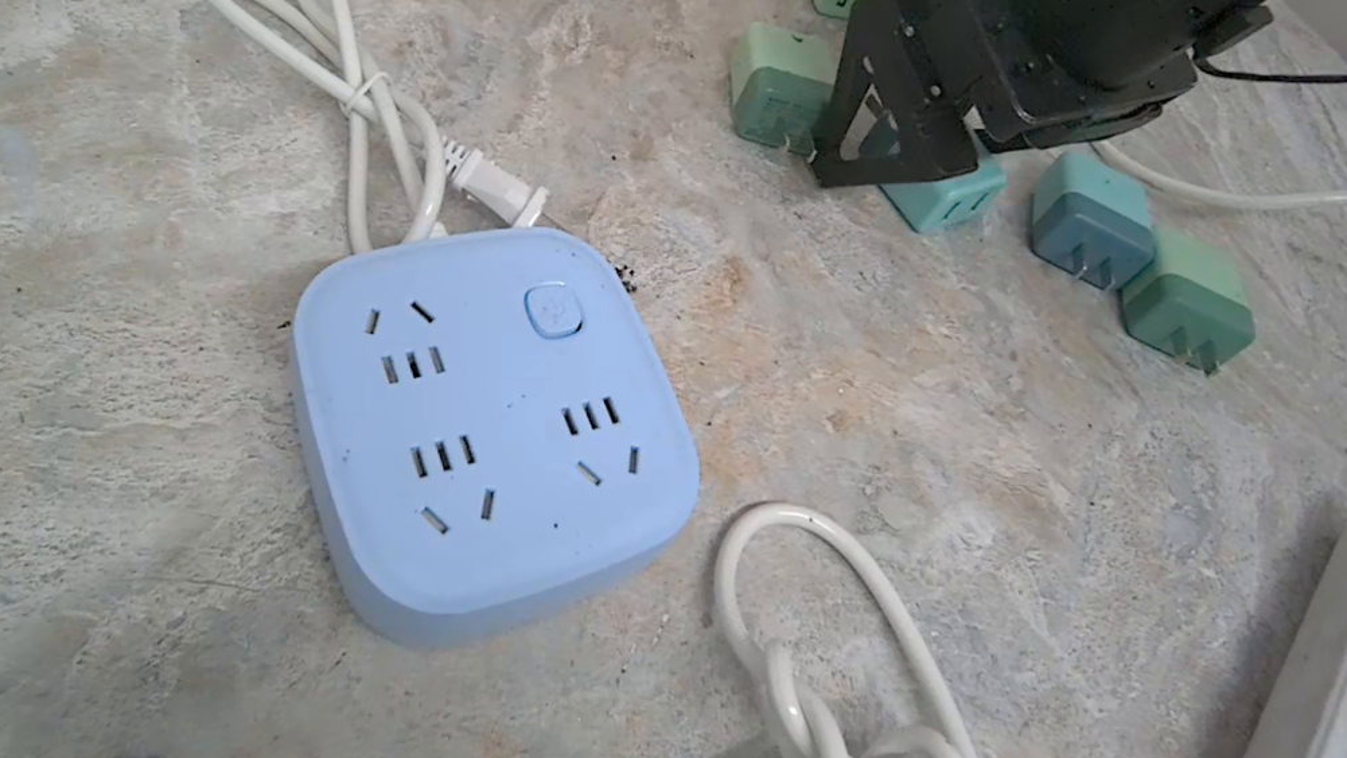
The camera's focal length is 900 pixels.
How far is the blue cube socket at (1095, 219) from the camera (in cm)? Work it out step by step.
True size: about 4.8 cm
Endpoints: (1069, 272), (1119, 172)
Apparent size = sqrt((1119 - 1069)^2 + (272 - 172)^2) = 112 px
Distance from the camera = focal length * true size / apparent size = 900 * 4.8 / 112 = 38.6 cm
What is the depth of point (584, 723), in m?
0.228
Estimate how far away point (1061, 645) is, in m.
0.283
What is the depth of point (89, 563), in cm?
21.6
